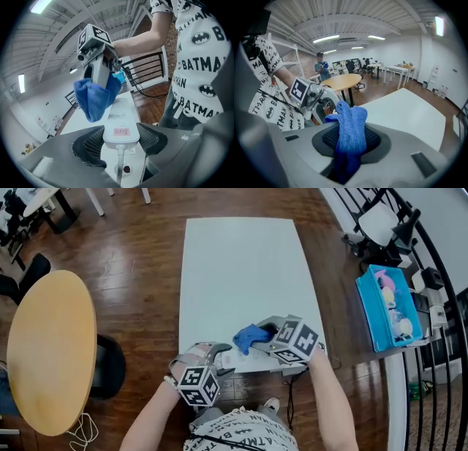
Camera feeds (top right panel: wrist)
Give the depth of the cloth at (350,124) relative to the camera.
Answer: approx. 0.2 feet
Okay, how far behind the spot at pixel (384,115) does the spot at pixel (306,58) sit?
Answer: approx. 7.9 feet
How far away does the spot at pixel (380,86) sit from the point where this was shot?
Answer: approx. 7.3 feet
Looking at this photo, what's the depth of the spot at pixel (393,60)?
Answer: approx. 10.1 feet
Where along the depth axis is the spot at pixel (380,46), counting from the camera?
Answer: approx. 11.4 feet
